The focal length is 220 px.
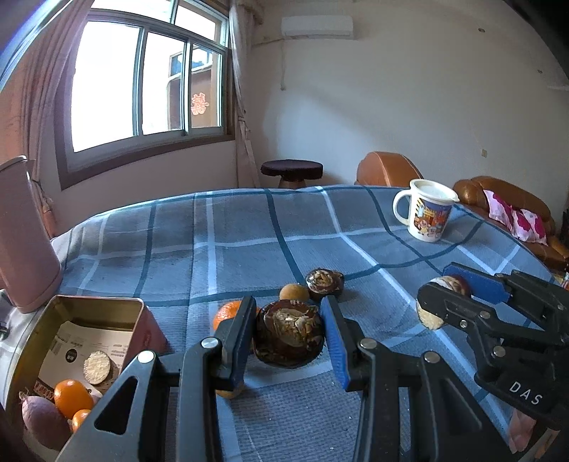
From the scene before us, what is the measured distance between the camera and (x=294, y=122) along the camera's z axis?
2.221 m

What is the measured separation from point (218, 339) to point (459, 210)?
20.23 inches

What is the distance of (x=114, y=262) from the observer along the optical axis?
0.262 m

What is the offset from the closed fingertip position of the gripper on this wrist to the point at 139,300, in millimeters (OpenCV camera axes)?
(-124, 12, 19)

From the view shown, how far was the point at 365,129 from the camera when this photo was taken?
2.065m

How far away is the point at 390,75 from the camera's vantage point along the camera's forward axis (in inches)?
64.99

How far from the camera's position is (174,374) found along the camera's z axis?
0.063 metres

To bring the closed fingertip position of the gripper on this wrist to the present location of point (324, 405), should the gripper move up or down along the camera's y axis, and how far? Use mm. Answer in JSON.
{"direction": "down", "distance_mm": 83}

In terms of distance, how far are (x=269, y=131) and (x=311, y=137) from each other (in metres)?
0.505

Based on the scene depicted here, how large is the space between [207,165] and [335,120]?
1447 mm

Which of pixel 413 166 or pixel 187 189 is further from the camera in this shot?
pixel 187 189

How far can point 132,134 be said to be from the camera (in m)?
1.025

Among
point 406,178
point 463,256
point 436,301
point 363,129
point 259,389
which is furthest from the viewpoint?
point 363,129

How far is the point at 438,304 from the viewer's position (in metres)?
0.102

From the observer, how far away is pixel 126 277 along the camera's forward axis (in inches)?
9.67

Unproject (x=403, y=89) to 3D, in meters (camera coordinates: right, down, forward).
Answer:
(1.296, -1.715, 1.694)

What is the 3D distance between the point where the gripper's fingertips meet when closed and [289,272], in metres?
0.144

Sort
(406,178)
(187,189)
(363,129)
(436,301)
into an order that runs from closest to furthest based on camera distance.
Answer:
(436,301), (406,178), (187,189), (363,129)

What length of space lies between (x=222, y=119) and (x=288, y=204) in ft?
6.949

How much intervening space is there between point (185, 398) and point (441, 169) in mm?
2878

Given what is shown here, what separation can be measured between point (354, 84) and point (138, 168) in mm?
2225

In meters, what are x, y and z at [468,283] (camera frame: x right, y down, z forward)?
(0.130, 0.028, 0.115)

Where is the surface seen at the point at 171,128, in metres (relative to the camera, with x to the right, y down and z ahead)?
(-0.910, -0.924, 1.385)

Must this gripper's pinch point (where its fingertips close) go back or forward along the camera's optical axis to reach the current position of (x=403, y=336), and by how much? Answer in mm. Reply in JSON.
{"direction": "forward", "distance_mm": 48}

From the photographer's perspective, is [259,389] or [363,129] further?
[363,129]

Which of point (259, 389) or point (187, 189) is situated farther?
point (187, 189)

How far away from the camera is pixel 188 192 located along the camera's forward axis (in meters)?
1.616
